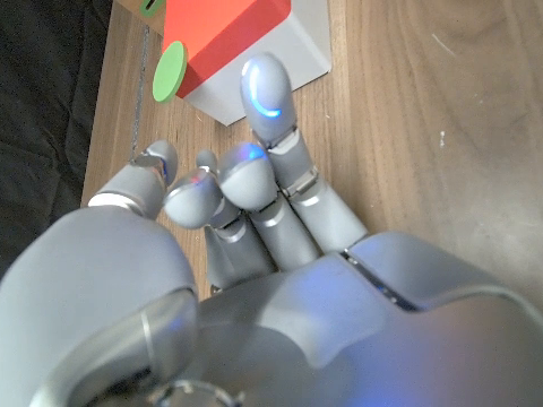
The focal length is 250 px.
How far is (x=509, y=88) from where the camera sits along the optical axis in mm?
143

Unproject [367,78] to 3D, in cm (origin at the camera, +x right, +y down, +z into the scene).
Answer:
(6.3, -7.8, 18.6)

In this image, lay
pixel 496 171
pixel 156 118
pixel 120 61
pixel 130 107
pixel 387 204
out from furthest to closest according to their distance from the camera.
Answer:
pixel 120 61 > pixel 130 107 > pixel 156 118 > pixel 387 204 > pixel 496 171

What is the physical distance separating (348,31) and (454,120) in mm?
99

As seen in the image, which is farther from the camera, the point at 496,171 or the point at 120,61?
the point at 120,61

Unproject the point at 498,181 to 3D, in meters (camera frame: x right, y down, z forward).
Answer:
(0.106, -0.009, 0.138)

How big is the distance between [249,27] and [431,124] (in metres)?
0.120

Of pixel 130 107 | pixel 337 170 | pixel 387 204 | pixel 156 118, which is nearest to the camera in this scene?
pixel 387 204

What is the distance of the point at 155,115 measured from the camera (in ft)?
1.225

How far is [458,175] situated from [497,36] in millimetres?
67

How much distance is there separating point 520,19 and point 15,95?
76.3cm

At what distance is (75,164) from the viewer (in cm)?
54.8

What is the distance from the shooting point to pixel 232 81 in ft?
0.661

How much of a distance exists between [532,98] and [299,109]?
0.127 meters

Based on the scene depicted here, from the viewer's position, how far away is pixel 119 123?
46.7 centimetres

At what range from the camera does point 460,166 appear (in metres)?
0.147

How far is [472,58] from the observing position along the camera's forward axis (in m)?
0.154

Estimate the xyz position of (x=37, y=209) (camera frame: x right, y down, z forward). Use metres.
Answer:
(-0.518, 0.012, 0.484)

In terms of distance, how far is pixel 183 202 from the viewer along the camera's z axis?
0.232 feet

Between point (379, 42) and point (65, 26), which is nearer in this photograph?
point (379, 42)

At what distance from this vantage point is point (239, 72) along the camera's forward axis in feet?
0.636

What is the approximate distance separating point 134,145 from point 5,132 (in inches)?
13.02

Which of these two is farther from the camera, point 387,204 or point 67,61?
point 67,61
